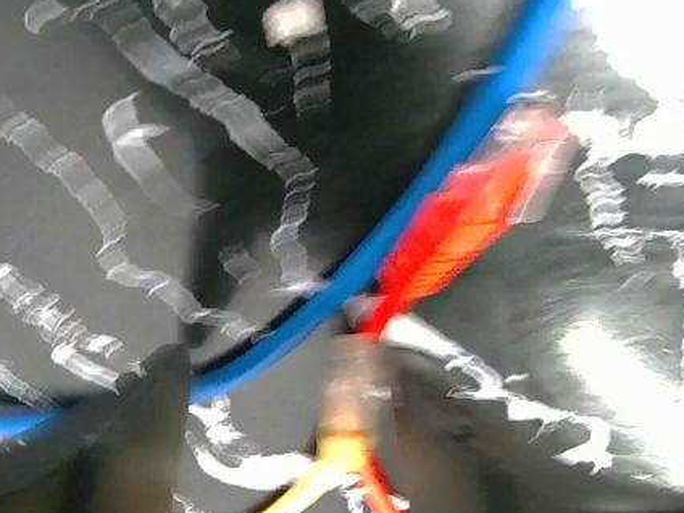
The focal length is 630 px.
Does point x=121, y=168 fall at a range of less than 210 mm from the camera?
yes
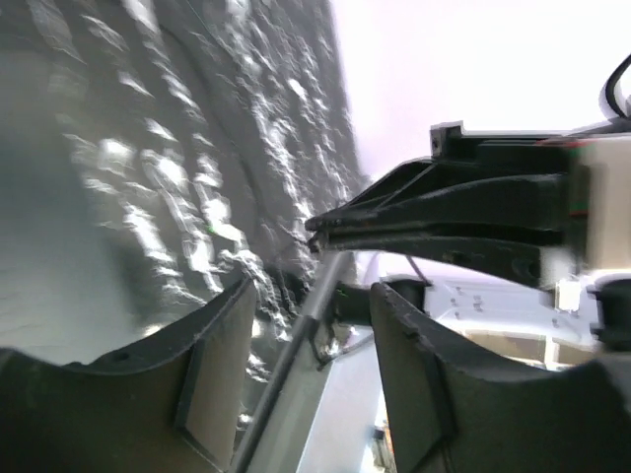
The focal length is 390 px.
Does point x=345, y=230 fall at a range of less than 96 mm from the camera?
no
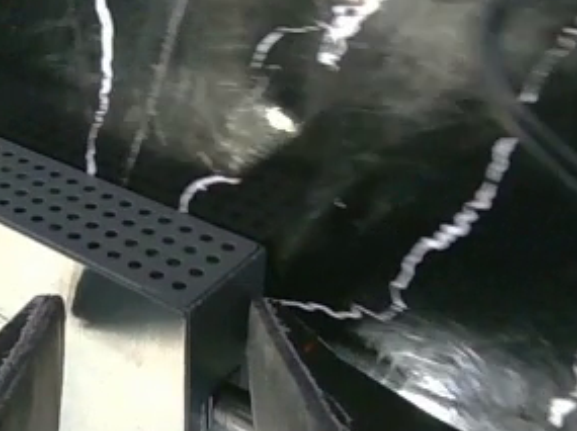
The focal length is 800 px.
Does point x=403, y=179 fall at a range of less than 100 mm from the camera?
no
